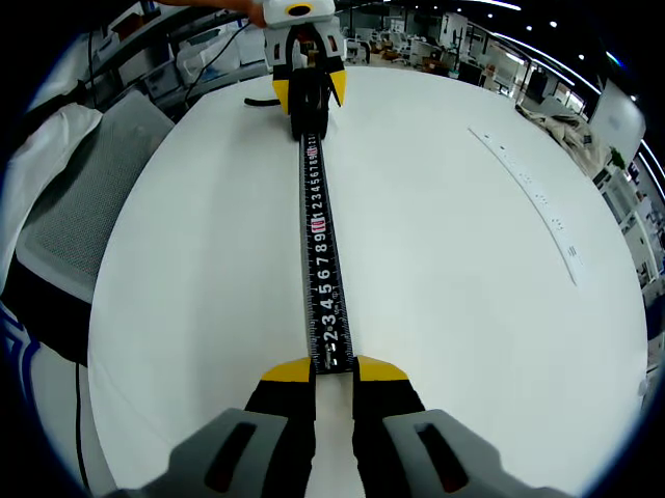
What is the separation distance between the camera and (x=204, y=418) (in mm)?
100

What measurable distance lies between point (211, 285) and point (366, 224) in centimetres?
13.3

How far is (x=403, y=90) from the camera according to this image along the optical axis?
1.183 feet

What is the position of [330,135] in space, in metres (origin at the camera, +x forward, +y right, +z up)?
(0.246, -0.007, 0.151)

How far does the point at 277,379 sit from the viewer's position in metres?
0.080

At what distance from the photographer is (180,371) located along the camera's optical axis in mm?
116

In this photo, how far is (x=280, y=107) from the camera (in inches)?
12.05

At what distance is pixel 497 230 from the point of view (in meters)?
0.174

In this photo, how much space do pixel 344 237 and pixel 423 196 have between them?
9.0 cm

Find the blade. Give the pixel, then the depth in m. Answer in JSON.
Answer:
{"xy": [320, 250], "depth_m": 0.151}

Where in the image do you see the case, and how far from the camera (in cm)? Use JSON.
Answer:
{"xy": [309, 104], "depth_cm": 19.4}

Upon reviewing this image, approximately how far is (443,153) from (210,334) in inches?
12.14

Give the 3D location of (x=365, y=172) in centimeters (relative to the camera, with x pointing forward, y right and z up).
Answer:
(20.8, 2.9, 8.3)

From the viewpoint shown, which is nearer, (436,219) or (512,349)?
(512,349)

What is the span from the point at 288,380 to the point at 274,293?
0.076 meters

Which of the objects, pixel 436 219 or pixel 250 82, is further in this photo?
pixel 250 82

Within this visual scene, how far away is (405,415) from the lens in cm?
5.5

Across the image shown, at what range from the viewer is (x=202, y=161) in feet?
0.771
